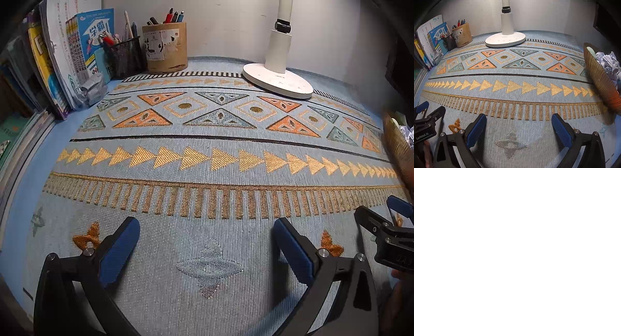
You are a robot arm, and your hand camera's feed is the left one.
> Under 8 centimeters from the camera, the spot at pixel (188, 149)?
no
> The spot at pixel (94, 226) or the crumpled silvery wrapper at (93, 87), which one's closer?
the spot at pixel (94, 226)
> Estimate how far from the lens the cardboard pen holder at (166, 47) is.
23.8 centimeters
